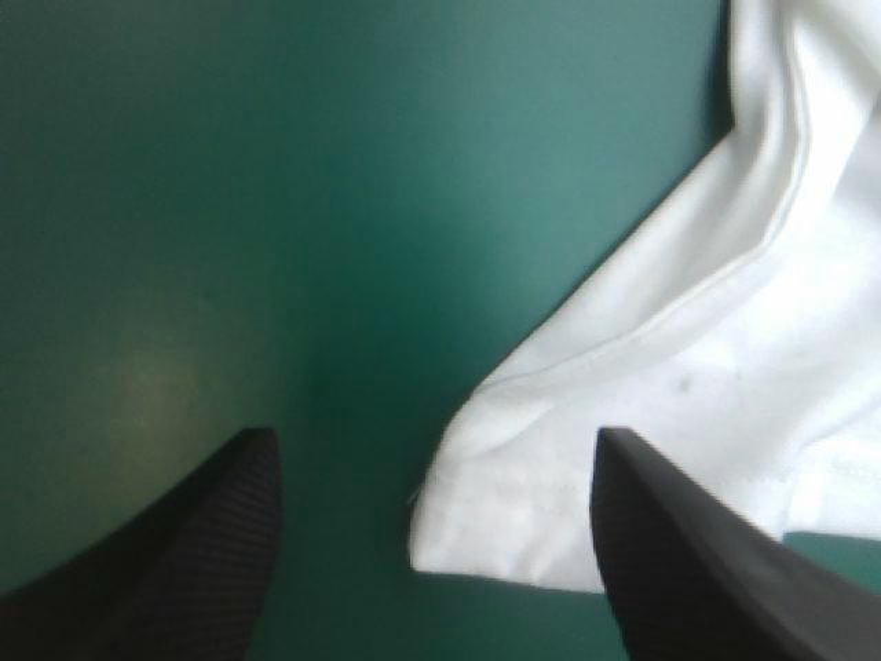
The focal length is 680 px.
Q1. how far ahead along the gripper direction is the cloth at column 723, row 338
Answer in cm.
A1. roughly 4.6 cm

Q2. The cloth at column 723, row 338 sits on which side of the fingers, left or right?
A2. right

